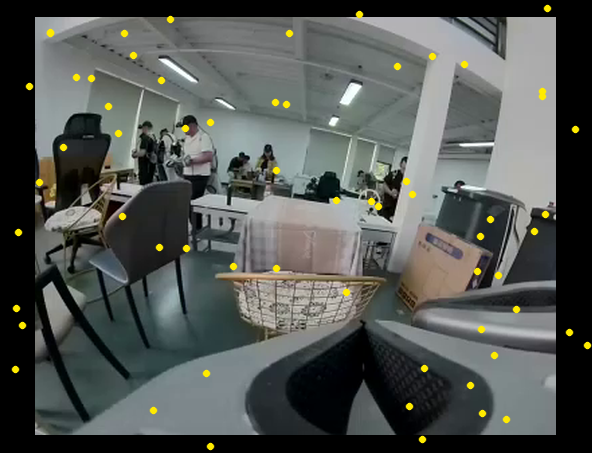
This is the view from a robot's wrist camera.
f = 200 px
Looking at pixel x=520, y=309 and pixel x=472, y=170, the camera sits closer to pixel x=520, y=309.
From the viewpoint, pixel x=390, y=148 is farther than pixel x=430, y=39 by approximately 11.4 ft.
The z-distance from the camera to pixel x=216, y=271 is 5.8 ft.
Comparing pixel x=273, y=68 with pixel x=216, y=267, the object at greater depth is pixel x=273, y=68.
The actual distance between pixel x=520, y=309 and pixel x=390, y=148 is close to 18.5 ft.
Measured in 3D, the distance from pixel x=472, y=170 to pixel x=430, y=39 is 14.2 ft.
